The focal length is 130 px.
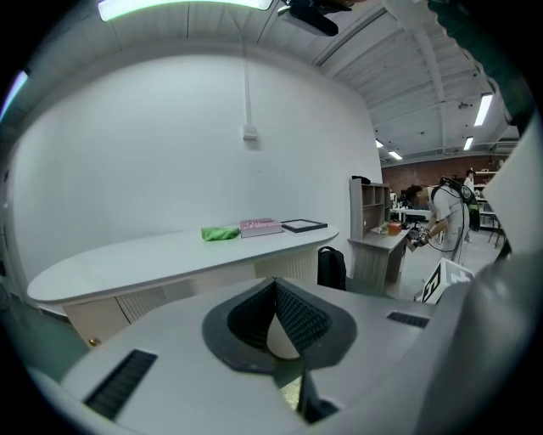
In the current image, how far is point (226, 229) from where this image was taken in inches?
17.16

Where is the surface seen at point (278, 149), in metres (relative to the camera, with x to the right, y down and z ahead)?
(0.046, -0.442, 0.801)

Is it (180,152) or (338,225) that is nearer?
(180,152)

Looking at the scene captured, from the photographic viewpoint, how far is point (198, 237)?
1.575ft

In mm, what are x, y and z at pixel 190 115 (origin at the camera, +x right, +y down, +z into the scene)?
(-484, -601, 569)

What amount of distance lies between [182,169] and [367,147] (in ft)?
6.219

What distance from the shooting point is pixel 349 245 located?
1173 millimetres

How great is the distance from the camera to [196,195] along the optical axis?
0.635 metres

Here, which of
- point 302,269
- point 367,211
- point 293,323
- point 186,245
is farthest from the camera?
point 367,211

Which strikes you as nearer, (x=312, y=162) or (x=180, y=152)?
(x=180, y=152)

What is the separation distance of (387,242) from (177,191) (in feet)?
5.331

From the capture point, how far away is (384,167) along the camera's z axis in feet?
14.118

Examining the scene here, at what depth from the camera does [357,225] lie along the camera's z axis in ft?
3.598

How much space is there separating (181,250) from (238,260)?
0.697 feet

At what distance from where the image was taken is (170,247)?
1.177 ft

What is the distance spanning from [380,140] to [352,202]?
3.316m

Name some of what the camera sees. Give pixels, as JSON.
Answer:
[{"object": "distant person", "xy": [446, 217]}]

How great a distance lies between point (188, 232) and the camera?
586mm
